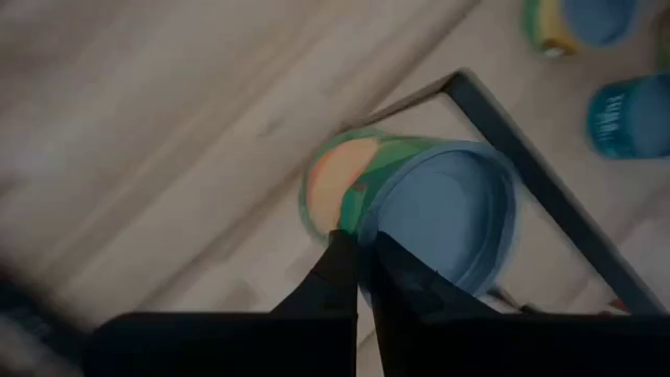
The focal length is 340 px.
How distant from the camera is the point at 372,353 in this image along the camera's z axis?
0.297 meters

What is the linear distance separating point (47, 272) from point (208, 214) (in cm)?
11.9

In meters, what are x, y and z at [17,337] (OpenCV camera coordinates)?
(-0.221, 0.104, 0.236)

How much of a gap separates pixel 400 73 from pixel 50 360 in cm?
34.2

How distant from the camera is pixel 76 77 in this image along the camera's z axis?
24.1cm

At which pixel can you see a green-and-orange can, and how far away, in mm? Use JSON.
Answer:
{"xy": [419, 210], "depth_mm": 113}

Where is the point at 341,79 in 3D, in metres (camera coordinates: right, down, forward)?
(0.006, -0.088, 0.276)

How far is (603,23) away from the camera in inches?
9.27

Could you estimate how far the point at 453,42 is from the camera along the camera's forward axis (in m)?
0.292

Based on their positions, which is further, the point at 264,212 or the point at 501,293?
the point at 501,293

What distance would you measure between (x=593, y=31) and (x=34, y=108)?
1.289ft

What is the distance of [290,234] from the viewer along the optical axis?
0.908 ft

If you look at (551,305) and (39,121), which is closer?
(39,121)

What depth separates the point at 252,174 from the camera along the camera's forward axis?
0.268 metres

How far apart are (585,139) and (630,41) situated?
8.4cm

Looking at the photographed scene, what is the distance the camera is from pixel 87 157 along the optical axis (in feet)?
0.806

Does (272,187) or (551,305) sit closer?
(272,187)

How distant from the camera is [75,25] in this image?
0.783 feet
